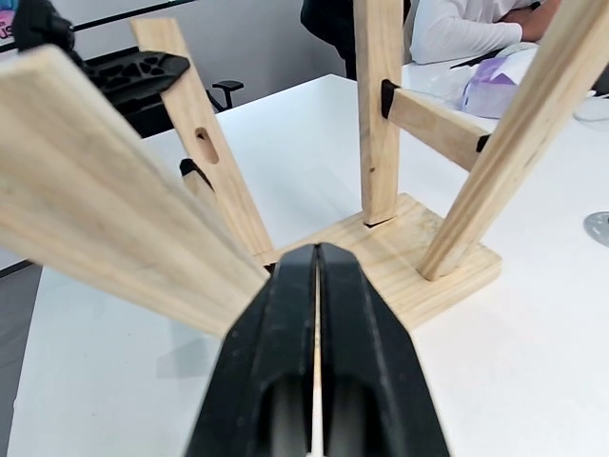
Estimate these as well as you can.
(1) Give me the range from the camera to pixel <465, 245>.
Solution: 0.223 m
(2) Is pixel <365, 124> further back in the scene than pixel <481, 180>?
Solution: yep
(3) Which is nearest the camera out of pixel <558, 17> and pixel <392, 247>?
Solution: pixel <558, 17>
